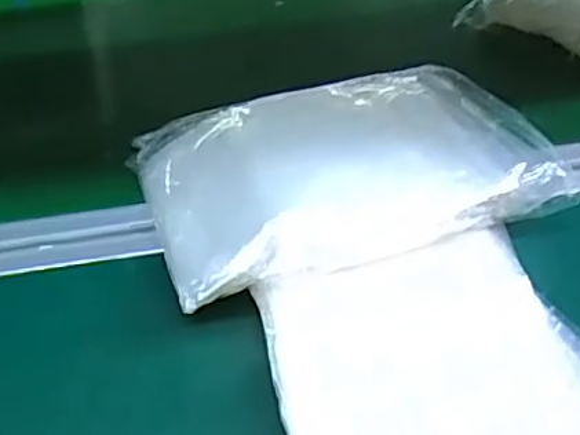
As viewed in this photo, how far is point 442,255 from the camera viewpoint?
1.240 ft

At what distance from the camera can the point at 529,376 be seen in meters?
0.34

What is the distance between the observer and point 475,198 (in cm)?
37.3

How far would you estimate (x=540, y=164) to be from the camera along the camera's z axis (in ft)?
1.25

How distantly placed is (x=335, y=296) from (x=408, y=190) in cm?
6.3

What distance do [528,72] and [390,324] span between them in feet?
0.89

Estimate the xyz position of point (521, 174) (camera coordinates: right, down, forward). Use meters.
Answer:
(0.112, -0.021, 0.380)

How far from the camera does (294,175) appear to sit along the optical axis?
1.251ft

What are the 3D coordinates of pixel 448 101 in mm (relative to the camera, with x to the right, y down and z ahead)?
(85, -63, 420)

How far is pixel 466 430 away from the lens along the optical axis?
32.4cm

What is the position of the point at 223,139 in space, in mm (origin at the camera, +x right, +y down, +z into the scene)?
(-34, -41, 402)

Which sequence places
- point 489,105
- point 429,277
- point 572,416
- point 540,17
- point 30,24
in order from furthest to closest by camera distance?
point 30,24 → point 540,17 → point 489,105 → point 429,277 → point 572,416

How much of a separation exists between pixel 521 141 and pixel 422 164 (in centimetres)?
5.5

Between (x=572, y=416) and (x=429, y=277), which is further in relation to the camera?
(x=429, y=277)

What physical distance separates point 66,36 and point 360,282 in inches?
19.32

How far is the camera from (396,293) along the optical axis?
366 millimetres

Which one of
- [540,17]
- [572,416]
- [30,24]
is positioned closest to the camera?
[572,416]

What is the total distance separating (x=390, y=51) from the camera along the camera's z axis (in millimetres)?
711

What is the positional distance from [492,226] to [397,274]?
0.06 metres

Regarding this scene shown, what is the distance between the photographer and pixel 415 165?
0.39 meters

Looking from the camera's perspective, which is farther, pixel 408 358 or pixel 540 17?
pixel 540 17

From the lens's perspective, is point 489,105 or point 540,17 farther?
point 540,17

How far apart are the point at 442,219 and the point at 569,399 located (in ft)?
0.32
